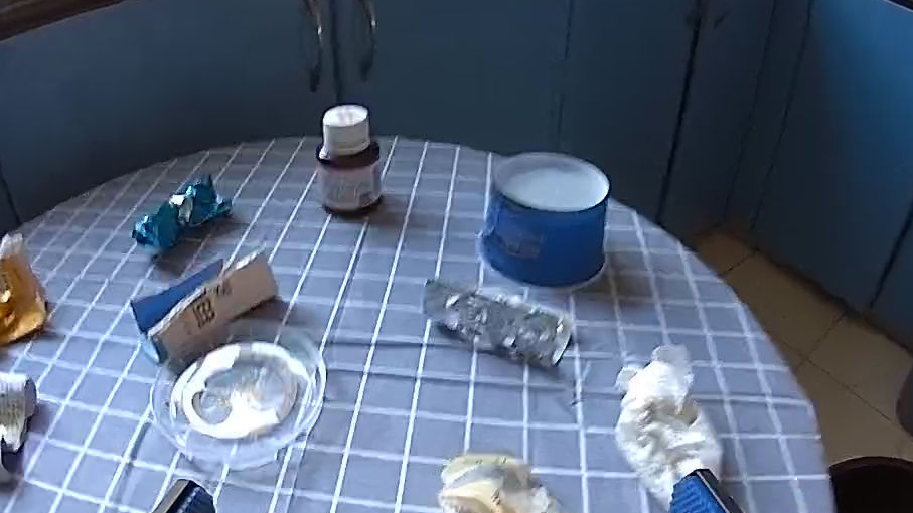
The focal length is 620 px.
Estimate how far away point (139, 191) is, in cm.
45.9
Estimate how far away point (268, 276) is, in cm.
34.6
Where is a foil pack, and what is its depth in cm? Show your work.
Position in the image: (499, 322)
Opposite edges: (423, 303), (571, 344)
Apparent span = √((571 - 423)² + (344 - 303)²) = 154 px
Actual span ≈ 8.1 cm
Depth = focal length · actual span / apparent span = 620 · 8.1 / 154 = 32.6 cm
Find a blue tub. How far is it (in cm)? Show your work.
Position in the image: (545, 221)
Opposite edges: (487, 216), (606, 224)
Apparent span = √((606 - 487)² + (224 - 216)²) = 119 px
Actual span ≈ 7.2 cm
Depth = focal length · actual span / apparent span = 620 · 7.2 / 119 = 37.5 cm
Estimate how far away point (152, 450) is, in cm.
27.2
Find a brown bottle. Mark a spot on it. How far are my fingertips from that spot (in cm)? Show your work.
Where the fingertips would meet: at (447, 481), depth ≈ 12.9 cm
Brown bottle: at (348, 166), depth ≈ 40.0 cm
Forward = object depth - fingertip depth = 40.0 - 12.9 = 27.1 cm
Right of the fingertips ≈ -6.3 cm
Down from the fingertips ≈ -13.2 cm
Straight-line distance = √(forward² + right² + down²) = √(27.1² + (-6.3)² + (-13.2)²) = 30.8 cm
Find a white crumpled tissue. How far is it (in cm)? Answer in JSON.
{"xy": [665, 417], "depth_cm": 26.4}
